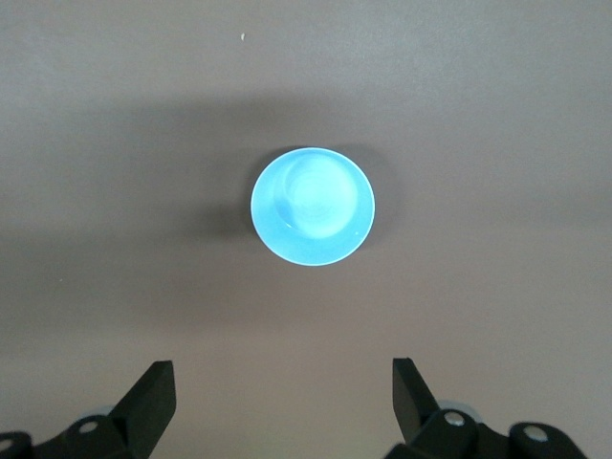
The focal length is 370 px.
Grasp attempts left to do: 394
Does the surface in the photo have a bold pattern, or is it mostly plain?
It is mostly plain, with soft shadows and a few tiny specks.

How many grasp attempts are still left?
394 grasp attempts

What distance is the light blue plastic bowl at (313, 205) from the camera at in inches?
around 15.4 inches

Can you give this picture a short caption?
Light blue bowl below an open gripper

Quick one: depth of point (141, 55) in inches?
around 13.8 inches

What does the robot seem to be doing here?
Possibly reaching for a bowl

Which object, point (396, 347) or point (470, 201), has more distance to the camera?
point (396, 347)

